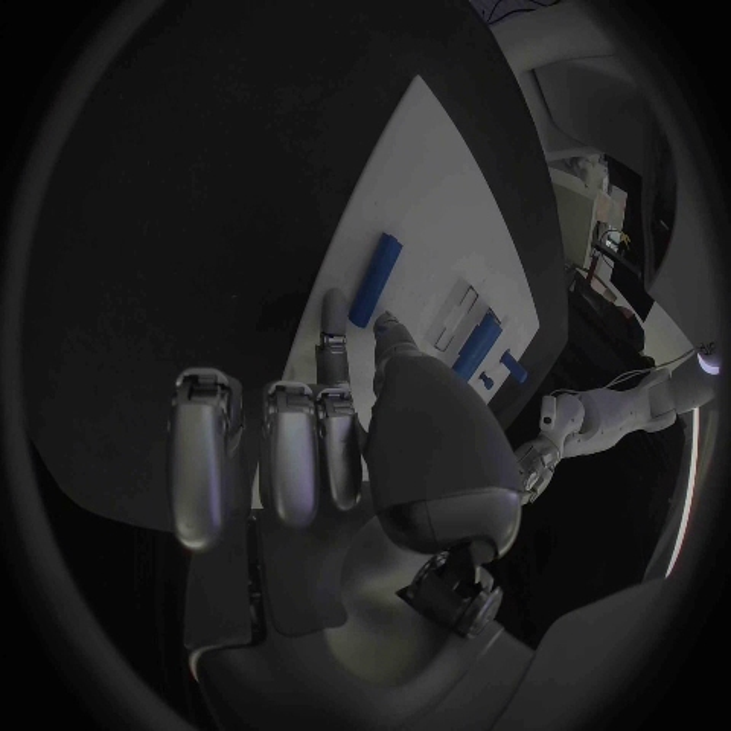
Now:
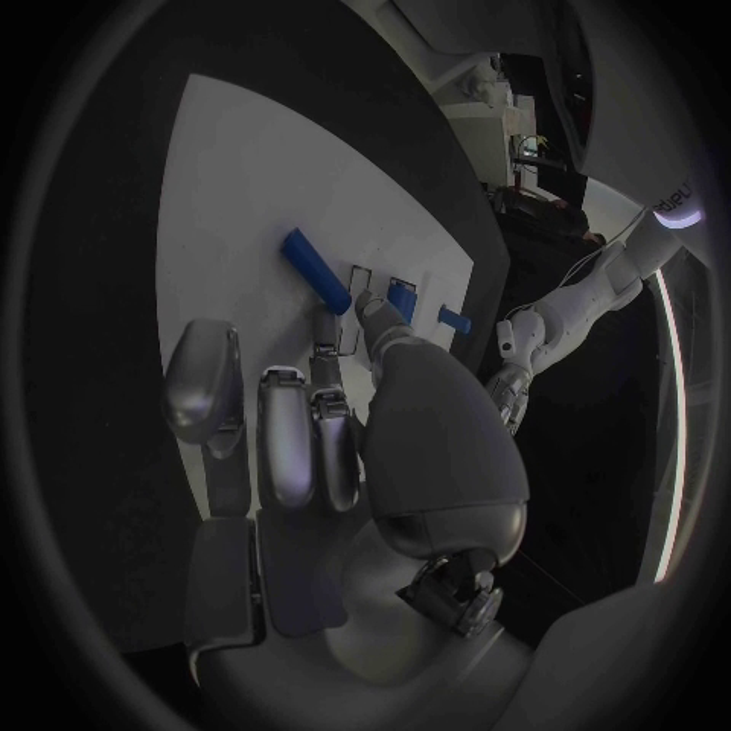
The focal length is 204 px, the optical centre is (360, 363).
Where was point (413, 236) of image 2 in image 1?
[508, 283]
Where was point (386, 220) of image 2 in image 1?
[496, 261]
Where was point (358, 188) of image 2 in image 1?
[489, 227]
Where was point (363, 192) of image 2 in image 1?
[490, 232]
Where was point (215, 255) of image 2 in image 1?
[392, 220]
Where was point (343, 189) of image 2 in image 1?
[480, 223]
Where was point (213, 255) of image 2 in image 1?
[391, 219]
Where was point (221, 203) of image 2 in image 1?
[409, 185]
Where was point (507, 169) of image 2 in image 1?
[587, 252]
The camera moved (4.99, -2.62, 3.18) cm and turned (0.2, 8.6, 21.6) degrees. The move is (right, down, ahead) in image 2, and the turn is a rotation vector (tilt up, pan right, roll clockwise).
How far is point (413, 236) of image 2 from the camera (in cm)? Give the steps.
Same point in image 1: (508, 283)
Lens distortion: too large to triangulate
Depth by eye ≈ 18.2 cm
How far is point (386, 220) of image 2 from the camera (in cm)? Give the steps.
Same point in image 1: (496, 261)
Lens distortion: too large to triangulate
Depth by eye ≈ 15.3 cm
